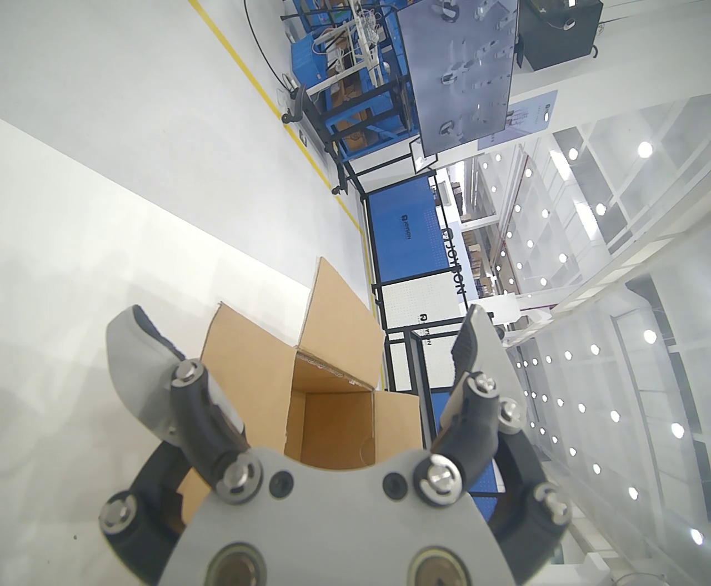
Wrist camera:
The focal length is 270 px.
### In the actual world, pixel (124, 59) is how far from pixel (151, 66) in centimetres?
approximately 14 cm

### Identify the one closer to the camera: pixel (151, 66) or pixel (248, 148).
pixel (151, 66)

### Depth to pixel (124, 59), please. In centimetres, please.
approximately 96 cm

### What's the depth of pixel (319, 233) in this frame in centimetres?
approximately 233 cm

### Let me know the depth of pixel (619, 395). In centimetres, please.
approximately 368 cm

### Could you estimate how far pixel (540, 299) is from the camera in centimetres?
approximately 426 cm

### What depth does the camera see pixel (453, 267) at in centimetres?
approximately 314 cm

